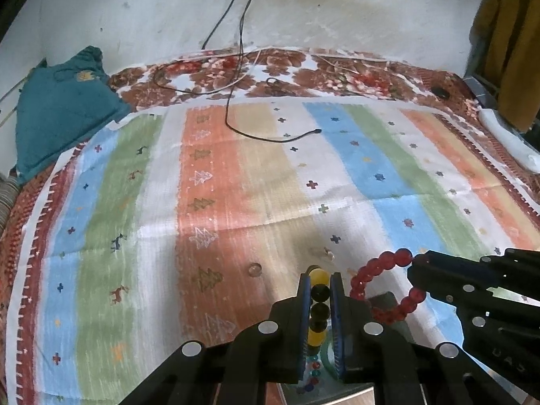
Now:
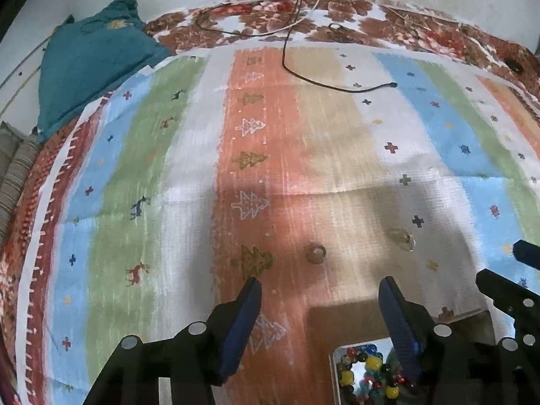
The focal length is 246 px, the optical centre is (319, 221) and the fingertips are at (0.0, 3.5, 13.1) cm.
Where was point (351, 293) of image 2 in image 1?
[284, 295]
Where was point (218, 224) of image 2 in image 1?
[180, 253]
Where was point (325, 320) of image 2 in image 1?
[265, 316]
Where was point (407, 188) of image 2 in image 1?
[325, 215]
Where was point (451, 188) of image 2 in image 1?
[364, 210]
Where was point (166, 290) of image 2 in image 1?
[143, 305]
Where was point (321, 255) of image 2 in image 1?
[258, 270]
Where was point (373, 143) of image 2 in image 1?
[298, 183]
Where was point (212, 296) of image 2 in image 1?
[179, 305]
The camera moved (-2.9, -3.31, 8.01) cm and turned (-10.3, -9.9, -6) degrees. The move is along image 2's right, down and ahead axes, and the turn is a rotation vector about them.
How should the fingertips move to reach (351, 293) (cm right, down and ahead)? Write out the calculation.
Match in image 1: (284, 295)
Lens distortion: small
Without the rotation = (284, 295) rotated by (10.3, 9.9, 6) degrees = (322, 247)
Parallax in y = 247 - 293 = -46 px
Pixels from centre = 247 - 221 = 26 px
Depth = (focal length * move down - pixels from centre * move ahead) / parallax = (246 * (-3.31) - 26 * 8.01) / (-46) = (-814.26 - 208.26) / (-46) = -1022.52 / (-46) = 22.2 cm
Right of the camera: about 3.0 cm
Down from the camera: about 6.7 cm
Offset = (right, down, depth) - fingertips = (3.0, 6.7, 22.2) - (0.0, 3.5, 13.1) = (3.0, 3.2, 9.1) cm
Between the fingers? no
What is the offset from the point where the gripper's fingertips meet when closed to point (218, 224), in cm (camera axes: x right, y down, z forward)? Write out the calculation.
Match in image 1: (180, 253)
Lens distortion: too large to triangulate
Depth by eye: about 24.4 cm
Right of the camera: about -10.6 cm
Down from the camera: about 0.3 cm
Offset = (right, down, depth) - fingertips = (-10.6, 0.3, 24.4) - (0.0, 3.5, 13.1) = (-10.6, -3.2, 11.3) cm
Between the fingers? no
